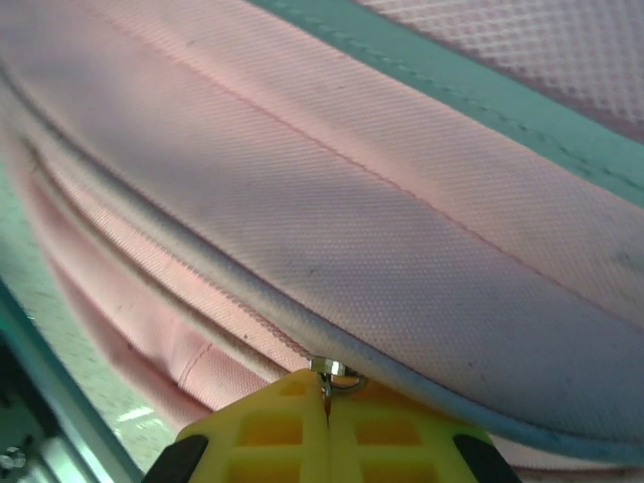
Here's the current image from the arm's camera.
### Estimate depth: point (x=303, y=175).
4.3 inches

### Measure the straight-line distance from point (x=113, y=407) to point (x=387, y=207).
9.5 inches

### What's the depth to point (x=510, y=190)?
3.6 inches

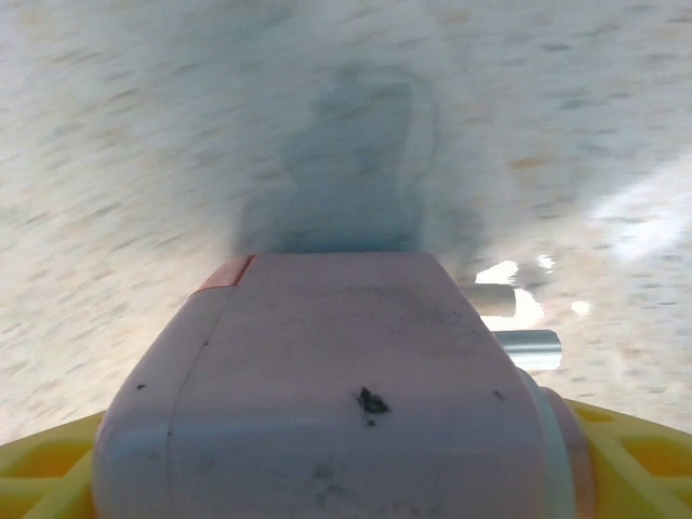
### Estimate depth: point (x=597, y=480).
2.8 inches

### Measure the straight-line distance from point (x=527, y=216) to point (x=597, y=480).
3.0 inches

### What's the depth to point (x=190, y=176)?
4.9 inches

